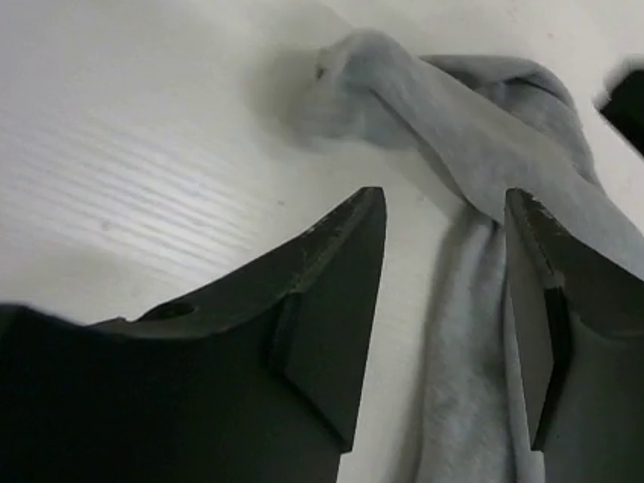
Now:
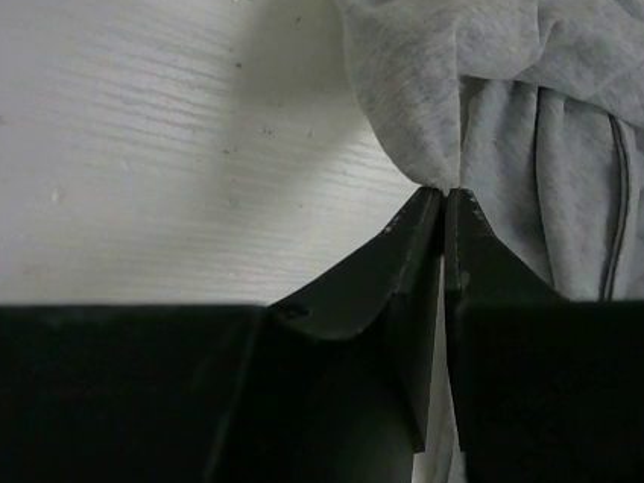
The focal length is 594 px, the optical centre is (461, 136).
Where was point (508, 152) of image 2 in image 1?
[483, 298]
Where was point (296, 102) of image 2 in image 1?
hidden
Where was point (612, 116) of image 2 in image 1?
hidden
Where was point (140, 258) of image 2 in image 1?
hidden
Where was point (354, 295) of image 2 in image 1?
on the gripper
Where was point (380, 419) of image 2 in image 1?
on the gripper
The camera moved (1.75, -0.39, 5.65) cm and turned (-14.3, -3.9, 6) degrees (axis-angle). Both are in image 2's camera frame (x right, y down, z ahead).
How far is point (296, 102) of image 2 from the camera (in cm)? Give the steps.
In image 1: hidden, so can't triangulate
Depth ≈ 21.3 cm
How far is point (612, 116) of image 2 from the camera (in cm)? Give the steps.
In image 1: hidden, so can't triangulate
Depth ≈ 30.1 cm
